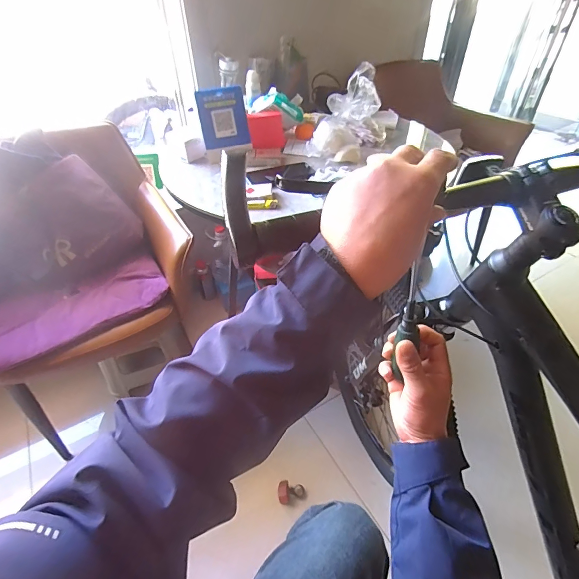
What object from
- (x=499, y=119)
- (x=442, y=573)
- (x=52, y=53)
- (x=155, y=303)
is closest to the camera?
(x=442, y=573)

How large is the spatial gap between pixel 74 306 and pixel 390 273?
86.2cm

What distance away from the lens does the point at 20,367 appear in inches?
31.06

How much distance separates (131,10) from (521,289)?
56.40 inches

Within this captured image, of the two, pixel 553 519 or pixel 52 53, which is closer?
pixel 553 519

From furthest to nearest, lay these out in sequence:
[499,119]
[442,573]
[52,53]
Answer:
[499,119]
[52,53]
[442,573]

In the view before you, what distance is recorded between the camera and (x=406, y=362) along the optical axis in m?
0.426

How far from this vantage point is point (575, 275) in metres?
1.506

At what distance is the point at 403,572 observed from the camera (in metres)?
0.380

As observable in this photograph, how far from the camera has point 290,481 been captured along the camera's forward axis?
989mm

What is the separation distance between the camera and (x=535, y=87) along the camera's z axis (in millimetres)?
2043

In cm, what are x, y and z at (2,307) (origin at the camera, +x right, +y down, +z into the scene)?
(-71.6, 4.5, 90.5)

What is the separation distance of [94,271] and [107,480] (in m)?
0.845

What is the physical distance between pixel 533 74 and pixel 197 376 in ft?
8.450

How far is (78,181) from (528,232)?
3.166 feet

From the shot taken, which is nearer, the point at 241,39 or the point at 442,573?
the point at 442,573

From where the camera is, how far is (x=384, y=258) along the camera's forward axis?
267mm

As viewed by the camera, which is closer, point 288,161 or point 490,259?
point 490,259

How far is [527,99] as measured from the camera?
209.9 centimetres

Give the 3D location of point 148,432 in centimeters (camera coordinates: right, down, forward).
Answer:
(-10.8, 10.9, 27.7)

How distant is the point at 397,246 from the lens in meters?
0.268

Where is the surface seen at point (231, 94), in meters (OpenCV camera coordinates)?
(-0.142, -0.477, 0.889)

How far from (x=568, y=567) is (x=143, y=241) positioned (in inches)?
43.47
